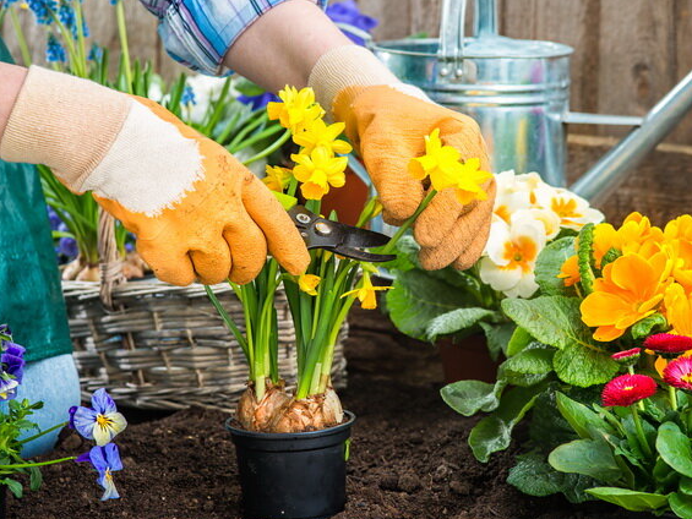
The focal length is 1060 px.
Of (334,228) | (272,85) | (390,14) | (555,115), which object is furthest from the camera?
(390,14)

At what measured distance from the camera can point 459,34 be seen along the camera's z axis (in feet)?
6.19

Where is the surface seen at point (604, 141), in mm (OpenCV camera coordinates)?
(620, -284, 2525)

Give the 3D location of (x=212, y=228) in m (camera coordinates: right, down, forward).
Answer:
(-0.15, -0.03, 1.18)

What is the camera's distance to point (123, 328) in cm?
183

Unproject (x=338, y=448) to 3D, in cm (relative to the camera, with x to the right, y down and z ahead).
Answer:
(-1, 24, 133)

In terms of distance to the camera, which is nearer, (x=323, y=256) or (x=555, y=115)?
(x=323, y=256)

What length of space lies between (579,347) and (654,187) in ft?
4.03

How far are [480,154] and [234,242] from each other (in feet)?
1.06

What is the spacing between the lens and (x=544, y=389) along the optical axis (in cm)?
140

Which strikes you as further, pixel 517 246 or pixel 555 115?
pixel 555 115

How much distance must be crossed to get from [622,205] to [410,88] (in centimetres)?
120

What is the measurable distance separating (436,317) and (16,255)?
678 millimetres

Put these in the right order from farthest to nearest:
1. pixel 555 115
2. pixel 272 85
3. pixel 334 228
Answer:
pixel 555 115, pixel 272 85, pixel 334 228

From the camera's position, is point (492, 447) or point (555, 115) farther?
point (555, 115)

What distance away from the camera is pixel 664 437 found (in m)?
1.08

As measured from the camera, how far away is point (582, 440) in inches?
47.4

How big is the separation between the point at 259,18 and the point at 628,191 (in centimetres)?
123

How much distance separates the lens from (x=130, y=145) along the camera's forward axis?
1182 millimetres

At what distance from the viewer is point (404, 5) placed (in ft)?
8.82

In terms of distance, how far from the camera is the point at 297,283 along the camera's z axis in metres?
1.34

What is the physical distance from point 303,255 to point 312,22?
44 centimetres

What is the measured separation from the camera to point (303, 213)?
4.17ft
